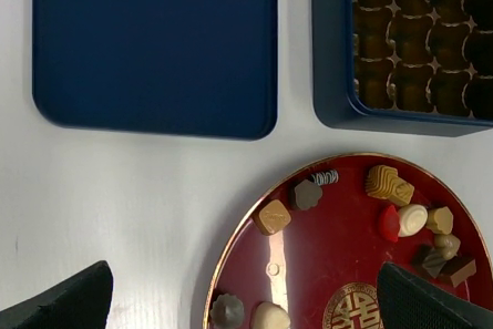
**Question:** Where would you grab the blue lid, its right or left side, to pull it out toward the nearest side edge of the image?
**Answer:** left

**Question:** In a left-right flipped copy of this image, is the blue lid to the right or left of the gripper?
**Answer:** right

